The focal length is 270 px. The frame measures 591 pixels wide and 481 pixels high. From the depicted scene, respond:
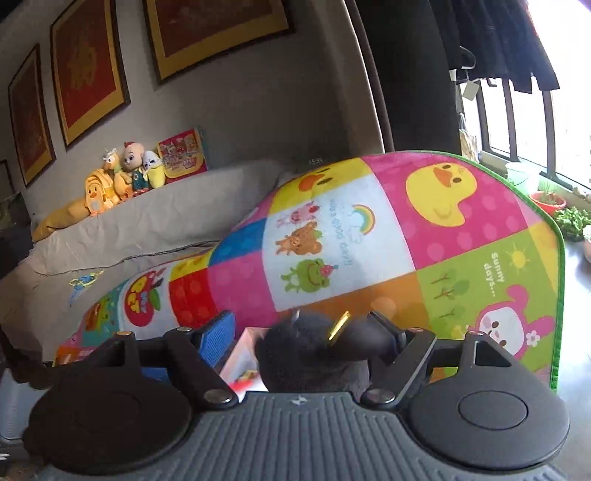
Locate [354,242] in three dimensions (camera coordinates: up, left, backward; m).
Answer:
(0.009, -0.075, -0.369)

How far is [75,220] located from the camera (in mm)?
1283

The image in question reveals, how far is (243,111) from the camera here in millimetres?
1072

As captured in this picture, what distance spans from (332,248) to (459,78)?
3.930ft

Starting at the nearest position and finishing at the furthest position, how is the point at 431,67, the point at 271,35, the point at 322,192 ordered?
the point at 322,192 < the point at 431,67 < the point at 271,35

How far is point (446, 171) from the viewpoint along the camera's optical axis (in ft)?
1.232

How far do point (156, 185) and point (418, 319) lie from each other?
131.2 cm

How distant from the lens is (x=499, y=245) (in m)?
0.307

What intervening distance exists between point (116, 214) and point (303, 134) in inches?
39.19

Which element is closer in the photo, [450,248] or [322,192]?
[450,248]

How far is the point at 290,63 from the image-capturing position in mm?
956

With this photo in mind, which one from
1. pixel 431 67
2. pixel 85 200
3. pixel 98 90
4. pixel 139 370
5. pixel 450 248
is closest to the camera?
pixel 139 370

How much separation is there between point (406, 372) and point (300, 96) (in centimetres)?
115.2

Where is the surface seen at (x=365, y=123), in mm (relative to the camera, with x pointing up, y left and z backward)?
(294, -155, -587)

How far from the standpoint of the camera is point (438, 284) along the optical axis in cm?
32.4

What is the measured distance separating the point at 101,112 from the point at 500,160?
11.182 ft

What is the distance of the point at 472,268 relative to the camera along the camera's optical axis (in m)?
0.313

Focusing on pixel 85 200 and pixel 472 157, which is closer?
pixel 472 157

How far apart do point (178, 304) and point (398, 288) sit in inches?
14.11

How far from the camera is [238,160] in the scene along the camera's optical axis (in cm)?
115.8

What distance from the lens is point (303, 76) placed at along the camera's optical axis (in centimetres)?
97.2

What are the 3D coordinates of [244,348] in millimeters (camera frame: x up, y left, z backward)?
(-131, 72, -342)

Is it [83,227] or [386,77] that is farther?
[83,227]
